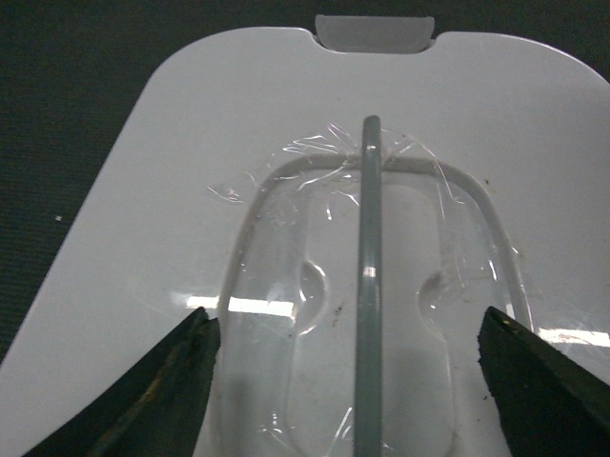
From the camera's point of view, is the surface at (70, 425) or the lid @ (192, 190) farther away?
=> The lid @ (192, 190) lies farther out.
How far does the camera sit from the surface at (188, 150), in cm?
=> That's 16.2cm.
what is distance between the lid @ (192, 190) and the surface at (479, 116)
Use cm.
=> I'd say 12.6cm.
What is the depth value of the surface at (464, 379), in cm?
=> Roughly 11.1cm from the viewpoint.
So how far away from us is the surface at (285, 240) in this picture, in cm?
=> The depth is 13.9cm.
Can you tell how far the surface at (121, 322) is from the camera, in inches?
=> Somewhere near 4.9in.
